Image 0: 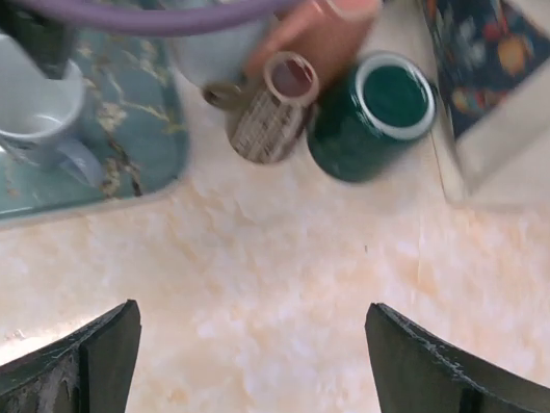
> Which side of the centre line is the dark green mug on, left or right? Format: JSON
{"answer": "right"}
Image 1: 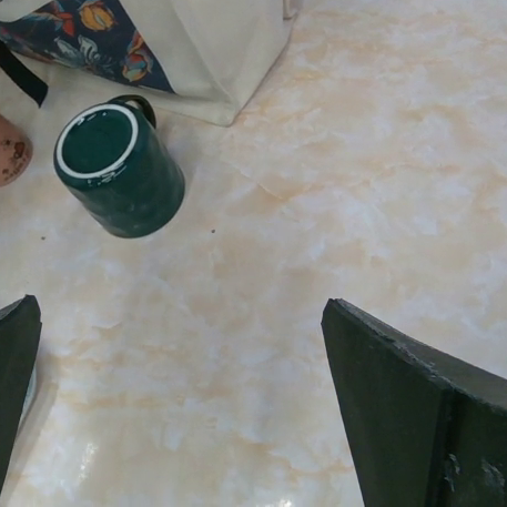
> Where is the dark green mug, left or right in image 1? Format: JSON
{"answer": "left"}
